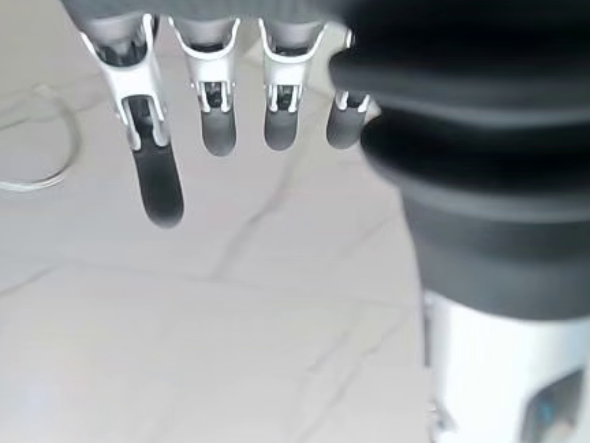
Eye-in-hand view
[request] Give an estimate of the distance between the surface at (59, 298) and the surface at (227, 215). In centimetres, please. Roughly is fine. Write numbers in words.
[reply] forty-four centimetres
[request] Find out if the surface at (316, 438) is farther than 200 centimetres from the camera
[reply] no
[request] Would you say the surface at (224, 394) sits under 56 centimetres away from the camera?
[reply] no
